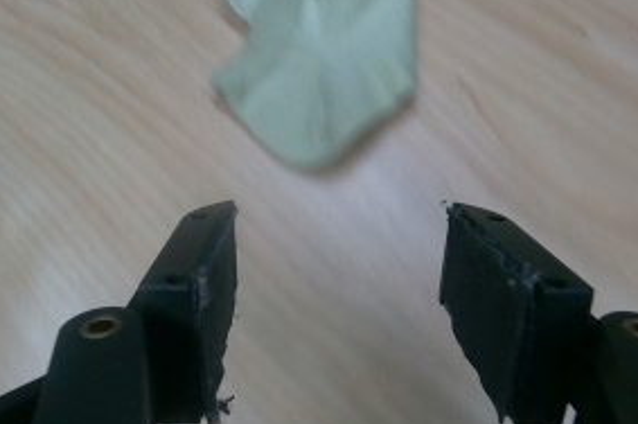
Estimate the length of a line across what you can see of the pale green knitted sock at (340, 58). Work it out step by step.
Physical span: about 7.4 cm
Endpoints: (237, 58), (413, 58)
Span in the image = 413 - 237 = 176 px
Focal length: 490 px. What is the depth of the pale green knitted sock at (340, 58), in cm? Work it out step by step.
Distance from the camera = focal length * physical span / span in the image = 490 * 7.4 / 176 = 20.6 cm
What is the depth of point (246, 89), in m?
0.20
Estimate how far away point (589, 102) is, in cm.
20.3
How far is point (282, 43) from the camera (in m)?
0.21
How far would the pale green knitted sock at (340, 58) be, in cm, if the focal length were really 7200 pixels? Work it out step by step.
Distance from the camera = focal length * physical span / span in the image = 7200 * 7.4 / 176 = 302.7 cm
